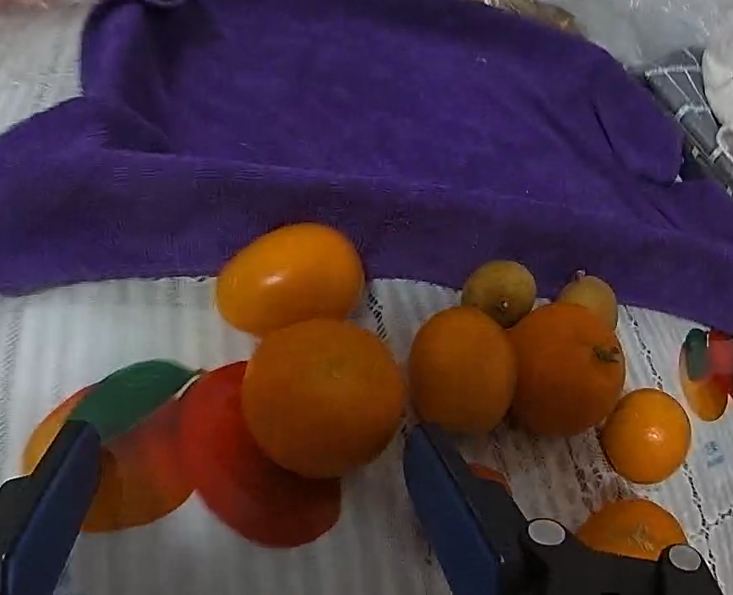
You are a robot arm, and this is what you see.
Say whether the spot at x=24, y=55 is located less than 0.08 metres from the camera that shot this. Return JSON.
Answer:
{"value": false}
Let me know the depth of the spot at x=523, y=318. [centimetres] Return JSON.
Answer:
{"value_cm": 15.7}
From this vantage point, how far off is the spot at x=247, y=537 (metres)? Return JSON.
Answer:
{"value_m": 0.114}
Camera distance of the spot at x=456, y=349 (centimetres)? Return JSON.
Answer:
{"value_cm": 13.7}
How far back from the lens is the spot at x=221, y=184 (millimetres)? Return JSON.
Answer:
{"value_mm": 132}
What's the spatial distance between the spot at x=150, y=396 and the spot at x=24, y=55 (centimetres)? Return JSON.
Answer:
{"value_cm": 19.5}
